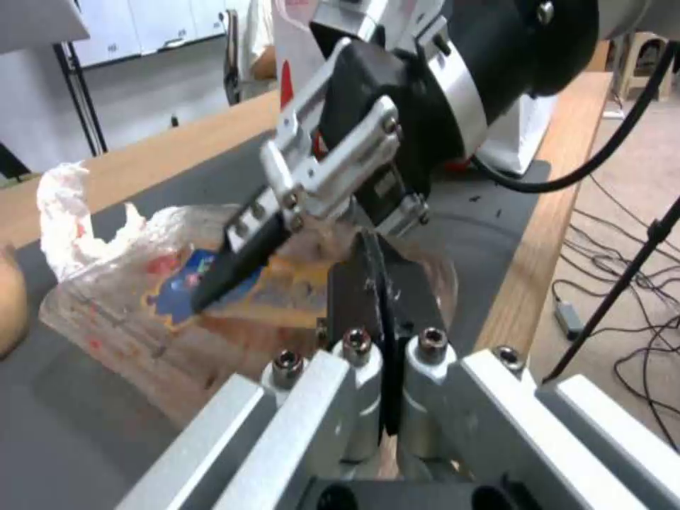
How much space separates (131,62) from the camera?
8.192 ft

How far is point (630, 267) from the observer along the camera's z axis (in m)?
0.857

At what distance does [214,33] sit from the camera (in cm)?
286.5

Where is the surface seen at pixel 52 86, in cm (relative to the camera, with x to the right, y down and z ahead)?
(-183.6, -81.8, 218.1)

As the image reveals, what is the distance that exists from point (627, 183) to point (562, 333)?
1.218 meters

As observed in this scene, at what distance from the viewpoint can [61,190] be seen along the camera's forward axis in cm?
24.6

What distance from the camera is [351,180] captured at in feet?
0.450

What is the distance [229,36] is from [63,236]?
2071 millimetres

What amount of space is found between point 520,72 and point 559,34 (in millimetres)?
16

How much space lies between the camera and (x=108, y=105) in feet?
7.951

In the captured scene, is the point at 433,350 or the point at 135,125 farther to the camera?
the point at 135,125

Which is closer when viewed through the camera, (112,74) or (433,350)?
(433,350)

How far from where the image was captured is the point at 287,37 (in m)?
0.352

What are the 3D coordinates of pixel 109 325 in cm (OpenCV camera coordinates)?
(-13.0, 2.9, 19.3)

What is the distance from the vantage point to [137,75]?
2.540 meters

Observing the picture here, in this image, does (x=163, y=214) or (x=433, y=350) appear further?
(x=163, y=214)

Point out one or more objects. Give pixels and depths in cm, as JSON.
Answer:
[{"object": "tray", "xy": [142, 326], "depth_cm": 19.2}]

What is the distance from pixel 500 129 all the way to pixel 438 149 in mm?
165
